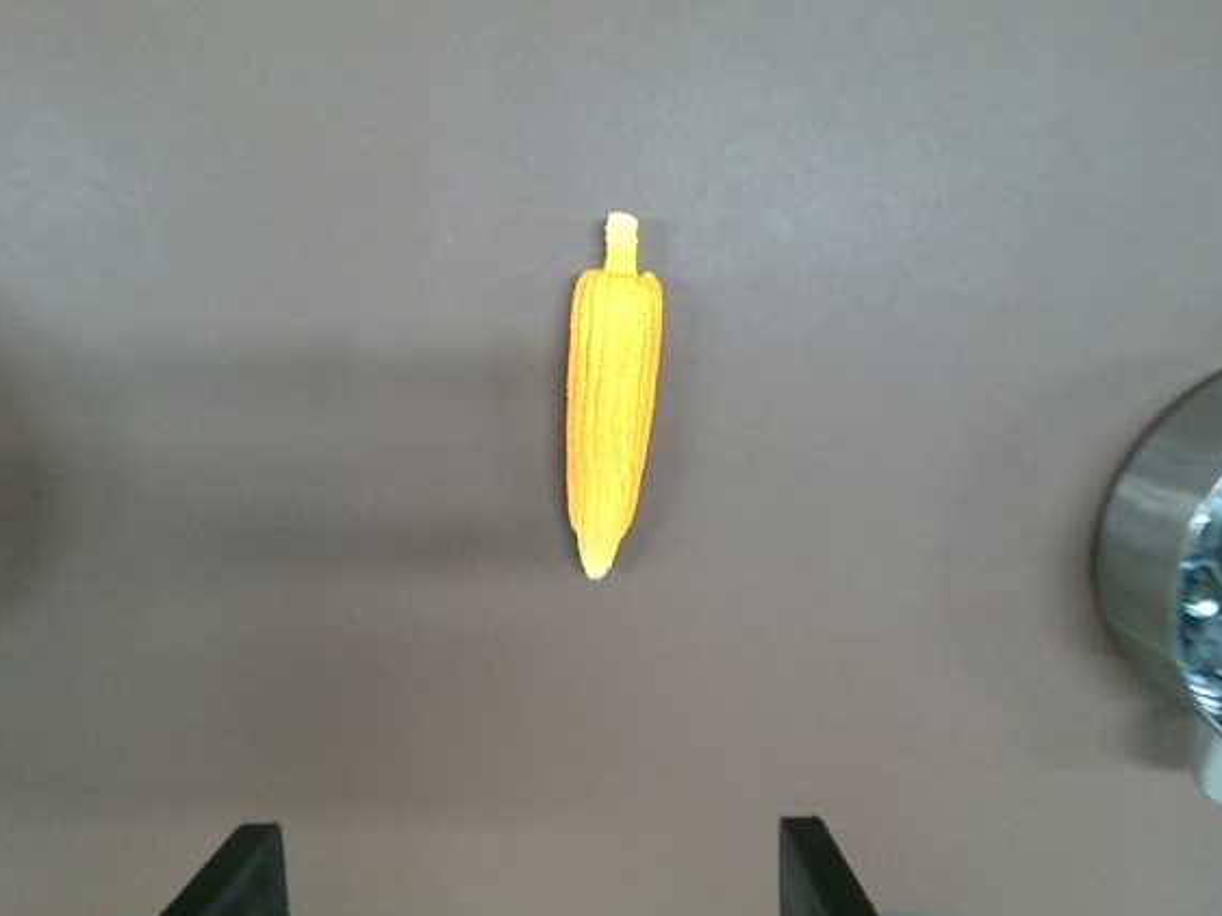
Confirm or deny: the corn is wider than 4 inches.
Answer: No.
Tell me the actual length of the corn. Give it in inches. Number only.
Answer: 8.3
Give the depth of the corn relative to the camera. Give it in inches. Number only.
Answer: 17.7
